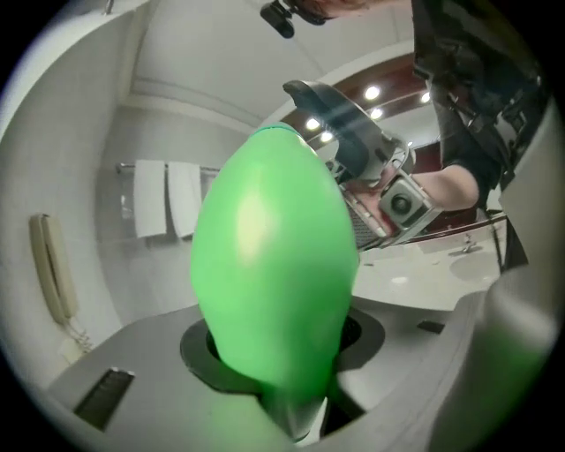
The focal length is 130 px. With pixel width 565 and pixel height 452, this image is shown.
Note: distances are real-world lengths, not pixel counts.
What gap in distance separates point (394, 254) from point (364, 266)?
0.23 meters

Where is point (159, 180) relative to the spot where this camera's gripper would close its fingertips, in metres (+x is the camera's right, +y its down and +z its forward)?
(-0.573, -0.244, 0.370)

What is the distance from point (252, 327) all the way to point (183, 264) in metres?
0.73

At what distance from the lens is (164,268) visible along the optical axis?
498 mm

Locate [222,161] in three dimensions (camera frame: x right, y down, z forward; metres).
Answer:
(-0.408, -0.422, 0.843)

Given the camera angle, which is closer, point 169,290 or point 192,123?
point 169,290

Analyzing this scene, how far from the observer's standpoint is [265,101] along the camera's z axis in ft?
2.66

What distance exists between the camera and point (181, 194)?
545 mm

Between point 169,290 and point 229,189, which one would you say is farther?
point 169,290

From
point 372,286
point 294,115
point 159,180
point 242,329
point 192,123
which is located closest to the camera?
point 242,329

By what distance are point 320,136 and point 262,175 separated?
1.35m

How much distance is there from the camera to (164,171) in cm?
50.7

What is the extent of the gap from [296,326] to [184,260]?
741 millimetres

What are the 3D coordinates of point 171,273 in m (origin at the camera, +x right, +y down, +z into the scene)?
(-0.528, 0.253, 0.517)

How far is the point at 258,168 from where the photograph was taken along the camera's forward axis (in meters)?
0.06

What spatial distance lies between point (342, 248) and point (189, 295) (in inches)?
30.94

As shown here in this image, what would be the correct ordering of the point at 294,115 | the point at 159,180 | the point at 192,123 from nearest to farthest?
the point at 159,180 → the point at 192,123 → the point at 294,115

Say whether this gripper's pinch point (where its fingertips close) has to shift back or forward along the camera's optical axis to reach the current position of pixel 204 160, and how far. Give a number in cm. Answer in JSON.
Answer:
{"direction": "forward", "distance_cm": 63.8}

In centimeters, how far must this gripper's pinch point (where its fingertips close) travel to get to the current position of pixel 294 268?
7.2

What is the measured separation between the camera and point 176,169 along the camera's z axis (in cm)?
54.5

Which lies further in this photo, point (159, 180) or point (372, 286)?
point (372, 286)

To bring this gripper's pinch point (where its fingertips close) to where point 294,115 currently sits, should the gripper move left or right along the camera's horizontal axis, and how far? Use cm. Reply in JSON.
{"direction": "right", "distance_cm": 10.3}

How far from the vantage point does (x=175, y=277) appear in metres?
0.52

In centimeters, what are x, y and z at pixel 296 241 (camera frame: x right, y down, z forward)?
(0.6, 0.7, 4.9)

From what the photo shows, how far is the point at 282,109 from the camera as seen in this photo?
900 millimetres

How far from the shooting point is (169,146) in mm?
586
